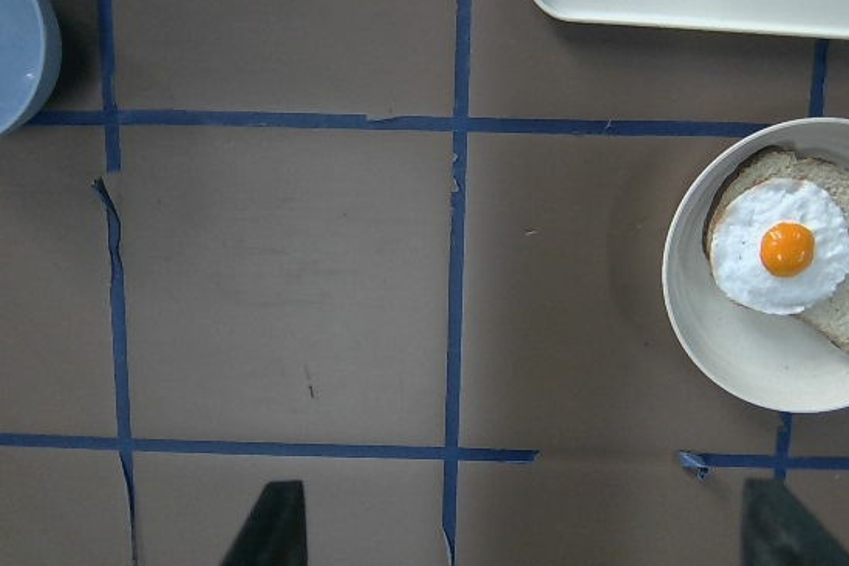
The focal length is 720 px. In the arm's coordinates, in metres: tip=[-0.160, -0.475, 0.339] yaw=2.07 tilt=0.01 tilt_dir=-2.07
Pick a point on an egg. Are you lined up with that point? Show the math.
Egg: pixel (783, 246)
Spot straight below the gripper: (486, 272)
Offset right in the picture ≈ 0.192 m
Offset up in the picture ≈ 0.018 m
Picture right, in the arm's axes = (cos(yaw), sin(yaw)) = (cos(2.07), sin(2.07)) = (-0.479, 0.878)
Picture up, in the arm's axes = (-sin(yaw), cos(yaw)) = (-0.878, -0.479)
Move = offset right × picture right + offset up × picture up = 0.192 × (-0.479, 0.878) + 0.018 × (-0.878, -0.479) = (-0.108, 0.160) m
New position = tip + move = (-0.160, -0.475) + (-0.108, 0.160) = (-0.268, -0.315) m
Distance to move = √((-0.108)² + 0.160²) = 0.193 m
Lined up (within 0.02 m)? 0.193 ≥ 0.02, so no
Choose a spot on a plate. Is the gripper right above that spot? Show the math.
Plate: pixel (772, 361)
Spot straight below the gripper: (486, 272)
Offset right in the picture ≈ 0.201 m
Offset up in the picture ≈ -0.068 m
Picture right, in the arm's axes = (cos(yaw), sin(yaw)) = (cos(2.07), sin(2.07)) = (-0.479, 0.878)
Picture up, in the arm's axes = (-sin(yaw), cos(yaw)) = (-0.878, -0.479)
Move = offset right × picture right + offset up × picture up = 0.201 × (-0.479, 0.878) + (-0.068) × (-0.878, -0.479) = (-0.037, 0.209) m
New position = tip + move = (-0.160, -0.475) + (-0.037, 0.209) = (-0.197, -0.266) m
Distance to move = √((-0.037)² + 0.209²) = 0.212 m
Lined up (within 0.02 m)? 0.212 ≥ 0.02, so no
